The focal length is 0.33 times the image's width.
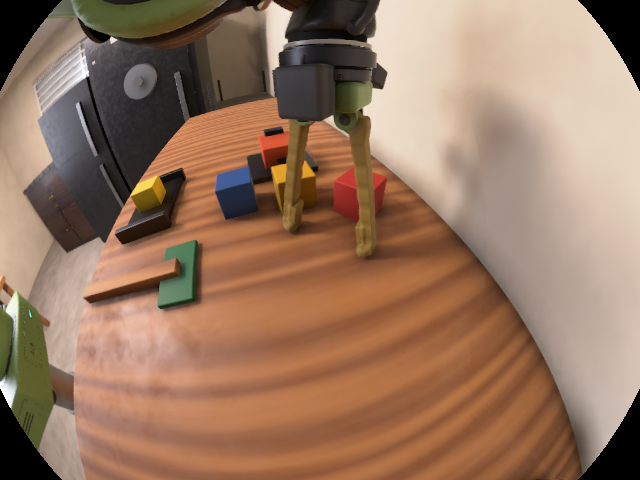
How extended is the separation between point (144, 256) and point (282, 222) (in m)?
0.214

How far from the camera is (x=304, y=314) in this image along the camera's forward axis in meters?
0.187

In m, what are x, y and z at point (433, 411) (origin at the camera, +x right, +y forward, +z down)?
(0.094, 0.117, 0.141)

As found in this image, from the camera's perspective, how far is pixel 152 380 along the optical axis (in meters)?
0.128

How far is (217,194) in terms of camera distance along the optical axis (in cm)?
24.6

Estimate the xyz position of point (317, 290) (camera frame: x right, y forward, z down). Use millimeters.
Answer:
(-2, 204, 49)

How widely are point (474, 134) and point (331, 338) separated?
266 millimetres

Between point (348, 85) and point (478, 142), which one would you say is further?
point (478, 142)

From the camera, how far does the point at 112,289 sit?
17.4 cm

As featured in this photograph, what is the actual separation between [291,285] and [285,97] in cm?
16.6

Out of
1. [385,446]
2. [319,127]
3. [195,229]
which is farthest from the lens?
[319,127]

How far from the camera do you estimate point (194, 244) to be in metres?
0.238

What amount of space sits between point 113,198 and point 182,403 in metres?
2.178

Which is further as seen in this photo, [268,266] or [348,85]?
[268,266]

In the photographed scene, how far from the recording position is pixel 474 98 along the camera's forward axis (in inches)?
6.10

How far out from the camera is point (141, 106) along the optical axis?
90.4 centimetres

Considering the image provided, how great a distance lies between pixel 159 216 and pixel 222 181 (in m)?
0.115

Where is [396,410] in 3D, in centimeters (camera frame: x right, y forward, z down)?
(6.1, 12.3, 13.6)

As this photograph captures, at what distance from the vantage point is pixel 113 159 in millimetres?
1068

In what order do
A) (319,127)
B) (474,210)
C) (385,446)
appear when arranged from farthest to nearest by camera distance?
(319,127) → (474,210) → (385,446)

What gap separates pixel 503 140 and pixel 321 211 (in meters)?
0.244

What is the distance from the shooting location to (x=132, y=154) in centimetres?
109.8

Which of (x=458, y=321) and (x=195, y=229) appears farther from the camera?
(x=195, y=229)
